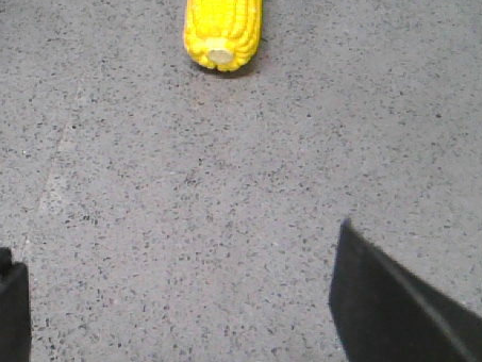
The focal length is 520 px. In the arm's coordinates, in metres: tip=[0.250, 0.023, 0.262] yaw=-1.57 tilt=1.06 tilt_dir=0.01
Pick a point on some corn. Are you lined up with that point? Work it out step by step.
Corn: at (223, 14)
Where the gripper would land if lowered straight down: below the picture
Error right in the picture: about 0.031 m
Error up in the picture: about 0.229 m
Picture right, in the arm's axes = (cos(yaw), sin(yaw)) = (cos(-1.57), sin(-1.57)) = (0.001, -1.000)
Picture up, in the arm's axes = (-sin(yaw), cos(yaw)) = (1.000, 0.001)
Move = error right * picture right + error up * picture up = 0.031 * (0.001, -1.000) + 0.229 * (1.000, 0.001) = (0.229, -0.031) m
New position = tip + move = (0.250, 0.023) + (0.229, -0.031) = (0.479, -0.008) m
Distance to move = sqrt(0.229^2 + (-0.031)^2) = 0.231 m
Lined up (within 0.02 m)? 0.231 >= 0.02, so no
